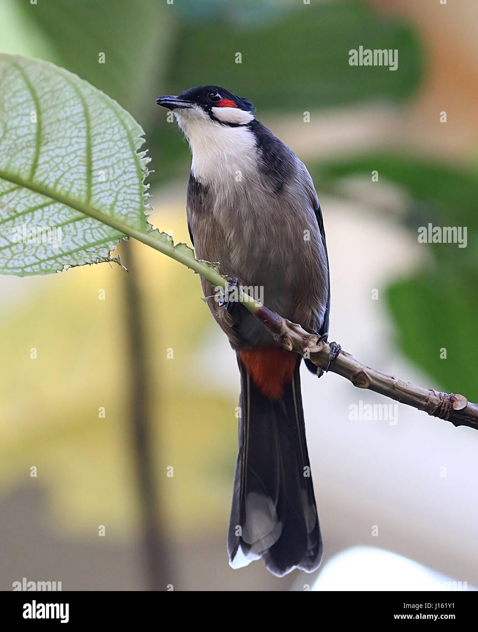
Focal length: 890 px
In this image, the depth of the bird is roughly three hundred thirty-nine millimetres.
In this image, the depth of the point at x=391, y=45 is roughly three hundred sixty-two millimetres.
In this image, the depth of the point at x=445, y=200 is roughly three hundred forty-seven millimetres.
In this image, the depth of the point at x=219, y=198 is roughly three hundred twenty-three millimetres.
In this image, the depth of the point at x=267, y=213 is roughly three hundred twenty-four millimetres.
